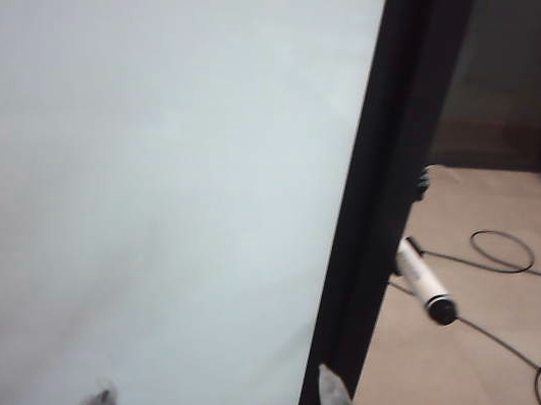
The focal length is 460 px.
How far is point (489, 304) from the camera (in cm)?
162.3
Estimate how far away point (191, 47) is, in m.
0.21
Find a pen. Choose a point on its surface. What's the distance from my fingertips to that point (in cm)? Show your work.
Where the fingertips would meet: pixel (220, 398), depth ≈ 9.6 cm
Pen: pixel (425, 281), depth ≈ 25.6 cm
Ahead = object depth − fingertip depth = 25.6 − 9.6 = 16.0 cm
Right of the fingertips ≈ 9.8 cm
Down from the fingertips ≈ -0.2 cm
Total distance = √(ahead² + right² + down²) = √(16.0² + 9.8² + (-0.2)²) = 18.8 cm
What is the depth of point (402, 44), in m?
0.22
